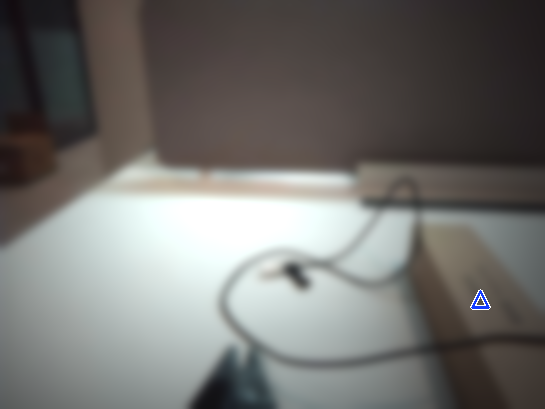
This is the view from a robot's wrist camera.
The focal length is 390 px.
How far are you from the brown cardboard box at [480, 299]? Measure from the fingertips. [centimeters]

29.1

